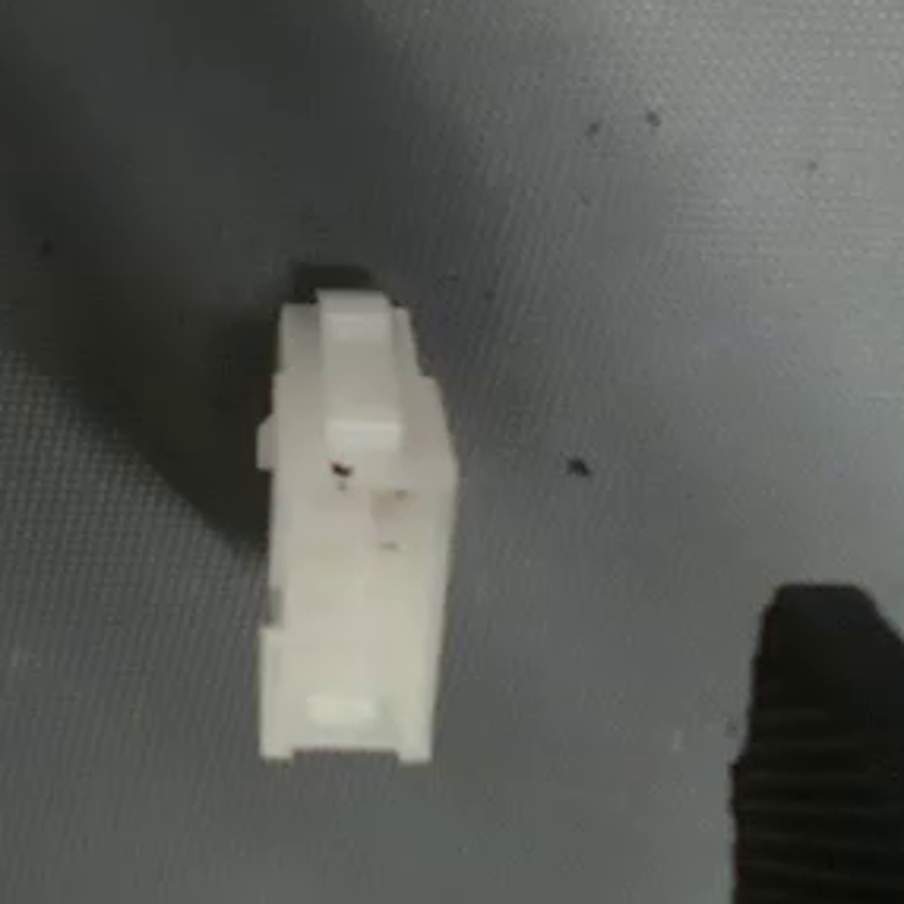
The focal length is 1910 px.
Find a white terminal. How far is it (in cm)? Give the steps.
Location: (352, 444)
Endpoints: (358, 292), (358, 750)
Size in the image = 750 - 292 = 458 px
True size ~ 3.3 cm
Depth = focal length * true size / size in the image = 1910 * 3.3 / 458 = 13.8 cm
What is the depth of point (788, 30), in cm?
14.0
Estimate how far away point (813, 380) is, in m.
0.152
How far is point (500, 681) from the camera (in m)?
0.163
